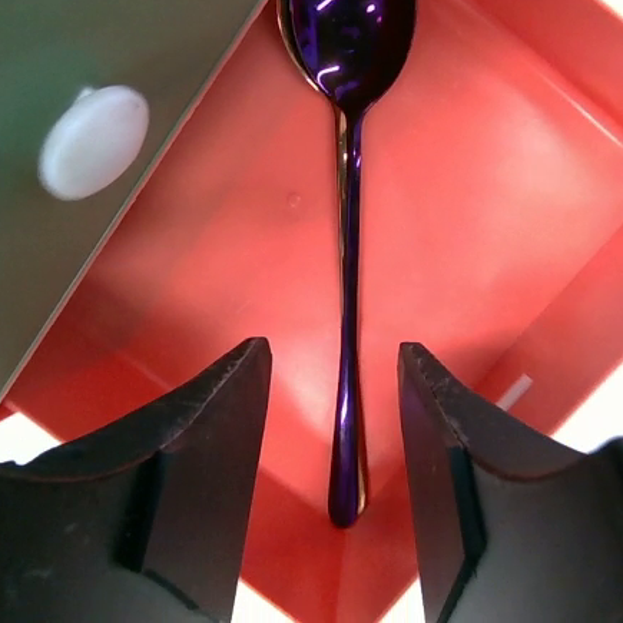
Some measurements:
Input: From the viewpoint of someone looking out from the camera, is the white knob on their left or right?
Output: Left
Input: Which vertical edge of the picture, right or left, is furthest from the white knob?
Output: Right
